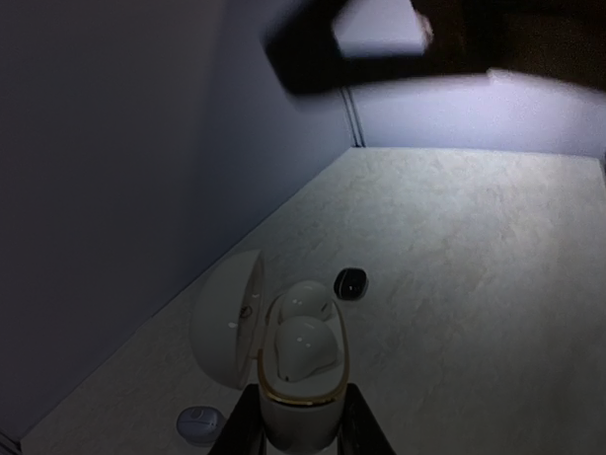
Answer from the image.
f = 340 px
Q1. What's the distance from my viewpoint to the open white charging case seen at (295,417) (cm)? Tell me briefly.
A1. 6.8 cm or so.

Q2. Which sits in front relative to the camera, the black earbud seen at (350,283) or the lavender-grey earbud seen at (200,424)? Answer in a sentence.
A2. It looks like the lavender-grey earbud is nearer.

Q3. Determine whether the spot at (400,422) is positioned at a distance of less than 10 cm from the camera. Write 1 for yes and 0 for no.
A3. 0

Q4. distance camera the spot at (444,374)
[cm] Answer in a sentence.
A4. I'd say 33.1 cm.

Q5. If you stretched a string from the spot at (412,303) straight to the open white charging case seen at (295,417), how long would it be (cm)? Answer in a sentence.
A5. It's about 40.4 cm.

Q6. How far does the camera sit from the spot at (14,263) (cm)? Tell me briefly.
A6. Somewhere near 39.8 cm.

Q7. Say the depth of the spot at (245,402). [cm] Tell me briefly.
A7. 8.0 cm, roughly.

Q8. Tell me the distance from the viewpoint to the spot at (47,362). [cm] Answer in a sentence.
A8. The camera is 44.3 cm from the spot at (47,362).

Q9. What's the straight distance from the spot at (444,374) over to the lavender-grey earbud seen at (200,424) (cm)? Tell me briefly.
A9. About 28.7 cm apart.

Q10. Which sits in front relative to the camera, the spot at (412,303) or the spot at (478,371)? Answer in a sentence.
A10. The nearer one is the spot at (478,371).

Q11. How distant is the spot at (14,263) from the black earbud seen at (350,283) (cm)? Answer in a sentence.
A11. It's about 53.7 cm.

